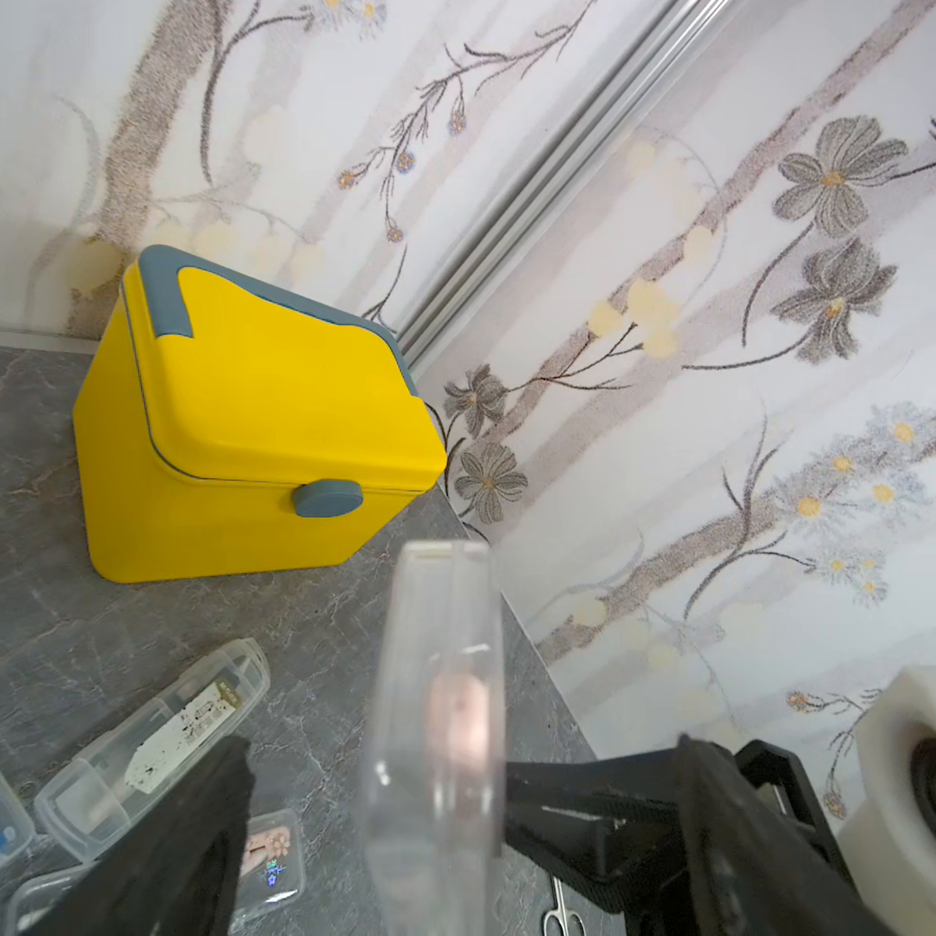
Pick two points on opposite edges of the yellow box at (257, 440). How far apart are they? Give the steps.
Actual size ~ 19.8 cm
Edge pixels: (207, 575), (310, 300)
Size in pixels = sqrt((310 - 207)**2 + (575 - 300)**2) = 294 px
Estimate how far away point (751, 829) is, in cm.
7.0
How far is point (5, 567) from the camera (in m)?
0.298
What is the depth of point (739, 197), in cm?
53.2
